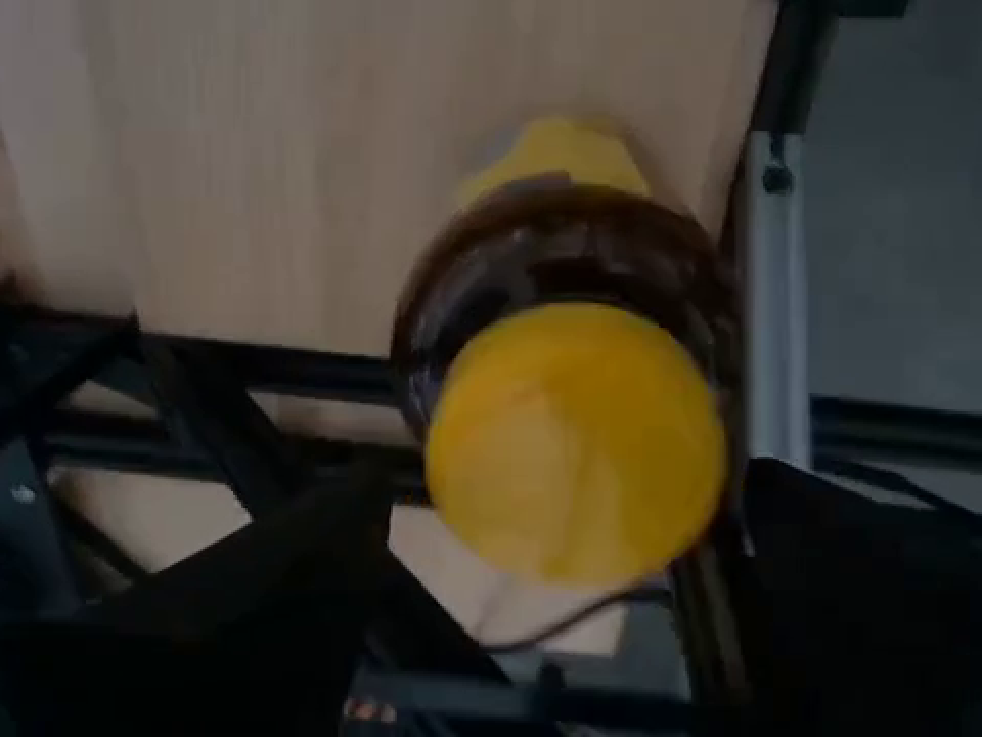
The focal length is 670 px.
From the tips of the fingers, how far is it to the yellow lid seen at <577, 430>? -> The yellow lid seen at <577, 430> is 1.7cm away.
